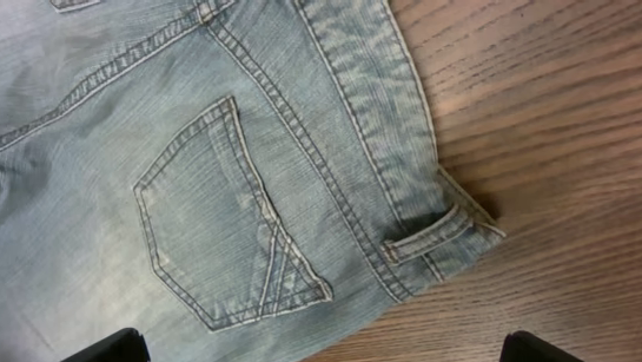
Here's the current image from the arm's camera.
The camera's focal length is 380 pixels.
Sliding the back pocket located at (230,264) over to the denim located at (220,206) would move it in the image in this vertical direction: up.
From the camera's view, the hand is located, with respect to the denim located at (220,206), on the right.
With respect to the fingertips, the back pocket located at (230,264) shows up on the left side of the frame.
